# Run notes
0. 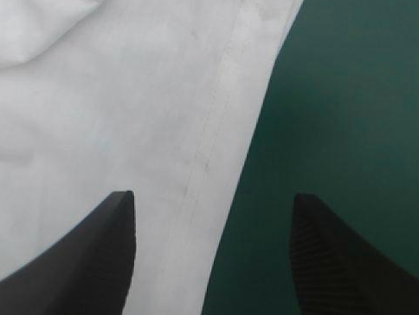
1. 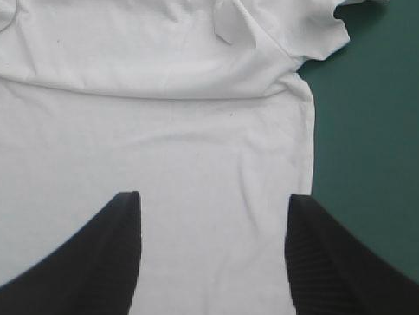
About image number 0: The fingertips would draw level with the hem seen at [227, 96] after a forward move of 7.4 centimeters.
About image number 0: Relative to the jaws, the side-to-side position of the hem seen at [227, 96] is 0.7 centimeters to the right.
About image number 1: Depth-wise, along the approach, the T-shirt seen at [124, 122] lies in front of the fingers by 35.1 centimeters.
